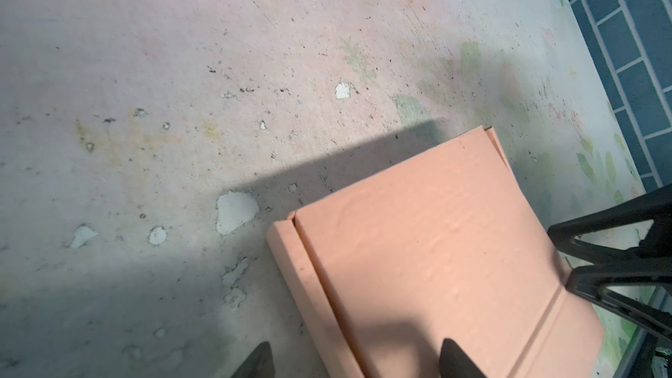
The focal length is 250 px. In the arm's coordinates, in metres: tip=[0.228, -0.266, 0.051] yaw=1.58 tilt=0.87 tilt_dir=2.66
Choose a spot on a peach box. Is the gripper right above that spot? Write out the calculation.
Peach box: at (421, 258)
Where the gripper would land: (352, 352)
Offset right in the picture ≈ 0.032 m
Offset up in the picture ≈ 0.032 m
Picture right, in the arm's axes = (cos(yaw), sin(yaw)) = (cos(1.58), sin(1.58)) = (-0.009, 1.000)
Picture up, in the arm's axes = (-sin(yaw), cos(yaw)) = (-1.000, -0.009)
Move = offset right × picture right + offset up × picture up = 0.032 × (-0.009, 1.000) + 0.032 × (-1.000, -0.009) = (-0.032, 0.032) m
Target = tip + move = (0.228, -0.266) + (-0.032, 0.032) = (0.196, -0.234) m
Distance to move = √((-0.032)² + 0.032²) = 0.045 m
Lined up (within 0.02 m)? 0.045 ≥ 0.02, so no
